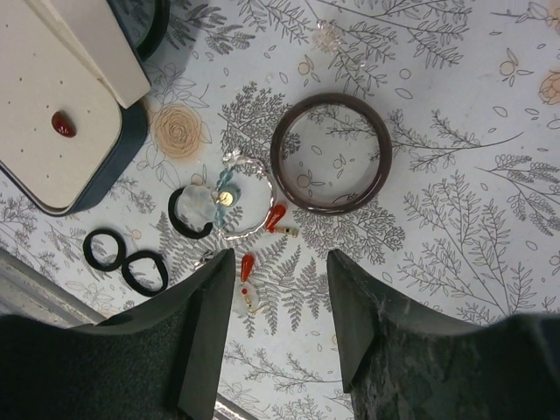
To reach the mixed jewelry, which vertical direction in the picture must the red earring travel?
up
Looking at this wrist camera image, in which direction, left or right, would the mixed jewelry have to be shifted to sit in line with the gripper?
right
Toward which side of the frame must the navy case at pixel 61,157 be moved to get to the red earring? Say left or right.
right
